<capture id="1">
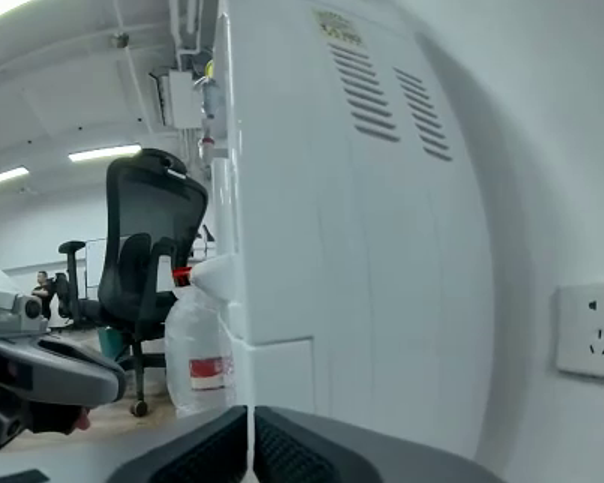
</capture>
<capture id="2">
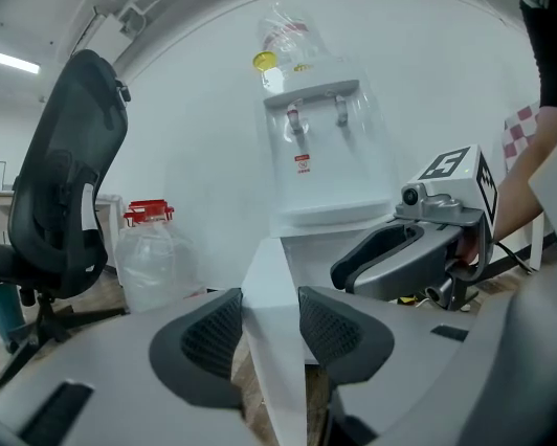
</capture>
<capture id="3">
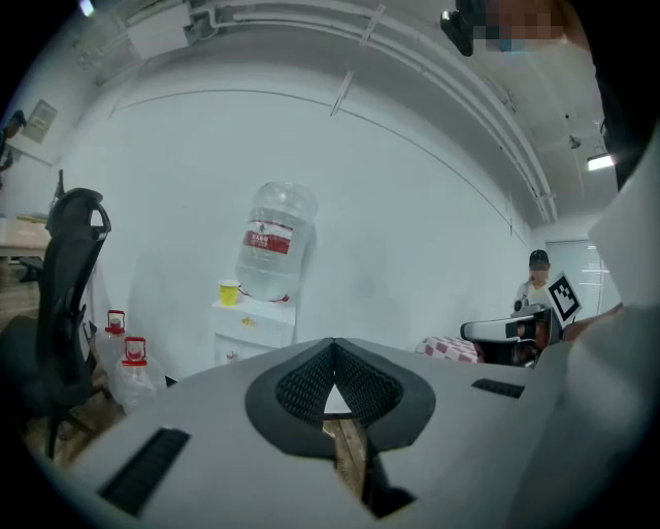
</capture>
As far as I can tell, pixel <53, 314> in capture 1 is two hundred twenty-three centimetres from the camera.
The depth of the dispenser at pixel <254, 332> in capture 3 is forty-six centimetres.
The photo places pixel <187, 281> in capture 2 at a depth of thirty-eight centimetres.
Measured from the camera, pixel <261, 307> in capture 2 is ten centimetres away.
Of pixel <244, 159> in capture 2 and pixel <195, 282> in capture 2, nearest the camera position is pixel <195, 282> in capture 2.
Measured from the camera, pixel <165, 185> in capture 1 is eighty-five centimetres away.
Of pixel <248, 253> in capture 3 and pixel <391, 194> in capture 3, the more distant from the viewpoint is pixel <391, 194> in capture 3.
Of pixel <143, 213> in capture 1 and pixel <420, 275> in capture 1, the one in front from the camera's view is pixel <420, 275> in capture 1.
